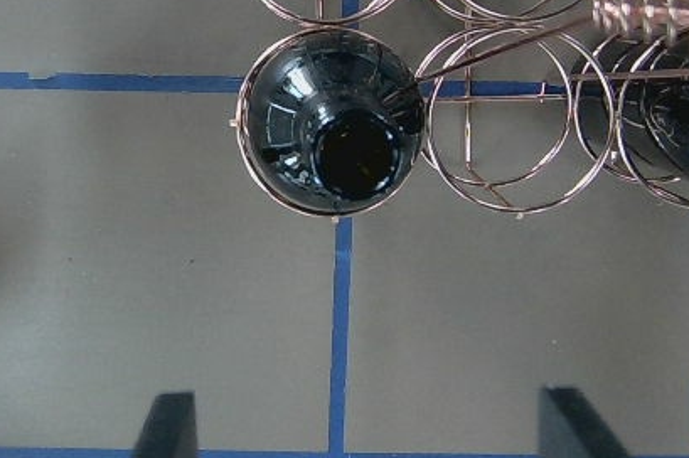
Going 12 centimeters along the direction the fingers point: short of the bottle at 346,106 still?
No

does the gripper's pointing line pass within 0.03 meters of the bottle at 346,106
No

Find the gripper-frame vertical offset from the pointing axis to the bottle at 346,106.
6.2 centimeters up

